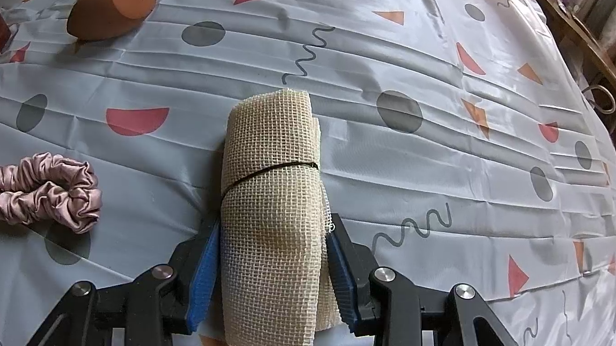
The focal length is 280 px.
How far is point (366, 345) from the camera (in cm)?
9.4
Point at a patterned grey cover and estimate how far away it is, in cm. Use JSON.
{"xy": [411, 48], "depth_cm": 18.7}
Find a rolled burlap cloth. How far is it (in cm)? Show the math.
Position in the image: (275, 193)
Opposite edges: (220, 227), (331, 220)
Span in the image = √((331 - 220)² + (227 - 220)²) = 111 px
Physical span ≈ 4.1 cm
Depth = focal length · physical span / span in the image = 280 · 4.1 / 111 = 10.3 cm
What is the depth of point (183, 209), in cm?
12.1
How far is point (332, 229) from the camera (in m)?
0.097
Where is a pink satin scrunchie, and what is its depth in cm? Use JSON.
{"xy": [42, 191], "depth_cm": 10.0}
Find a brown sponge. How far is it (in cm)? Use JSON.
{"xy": [113, 5], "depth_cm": 14.8}
